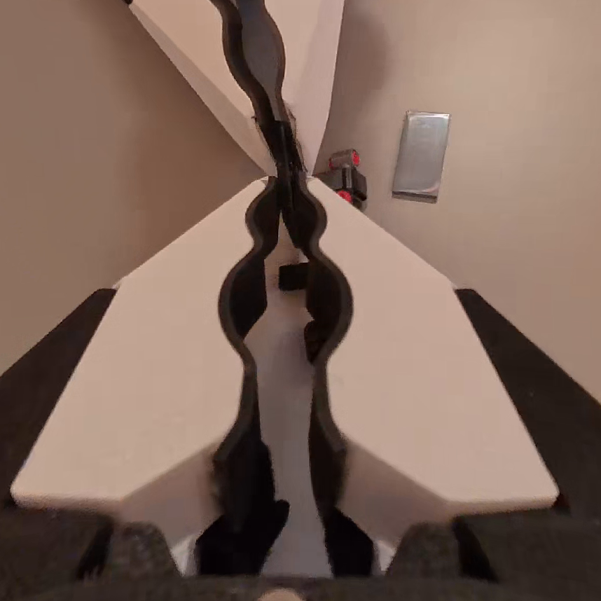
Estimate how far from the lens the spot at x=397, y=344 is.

3.4 inches.

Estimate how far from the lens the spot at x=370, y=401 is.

3.1 inches.

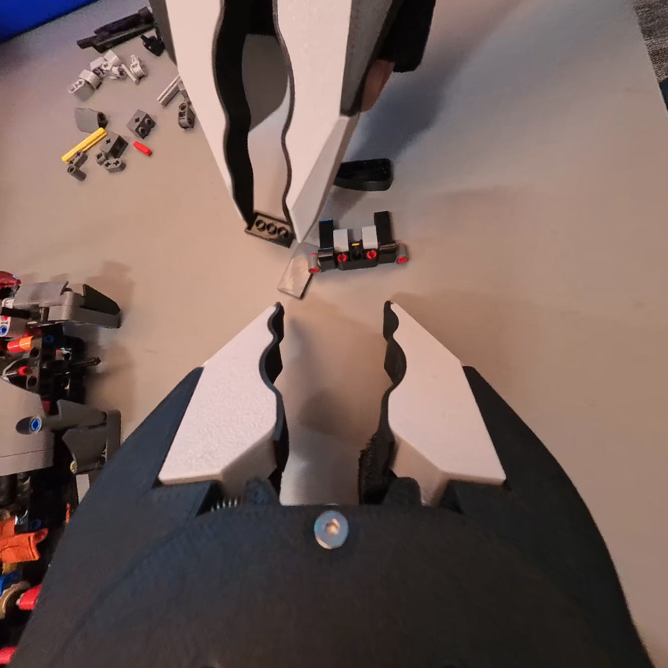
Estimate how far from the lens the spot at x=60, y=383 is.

6.5 inches.

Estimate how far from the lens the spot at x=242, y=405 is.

3.1 inches.

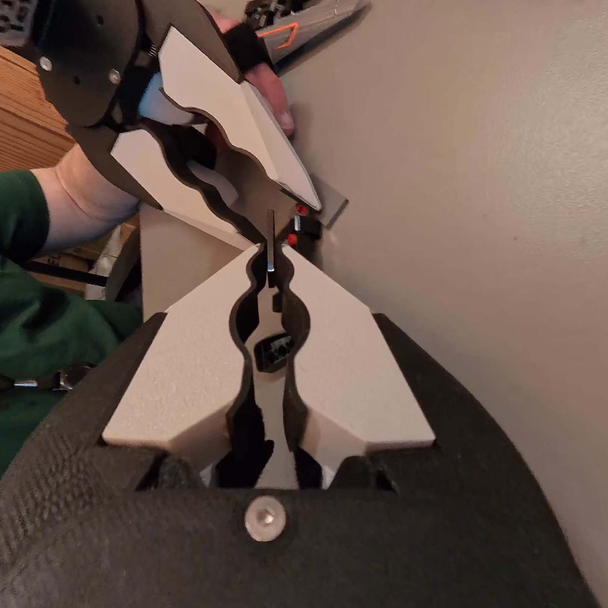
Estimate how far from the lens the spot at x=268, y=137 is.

5.9 inches.

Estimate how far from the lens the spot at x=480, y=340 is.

4.5 inches.

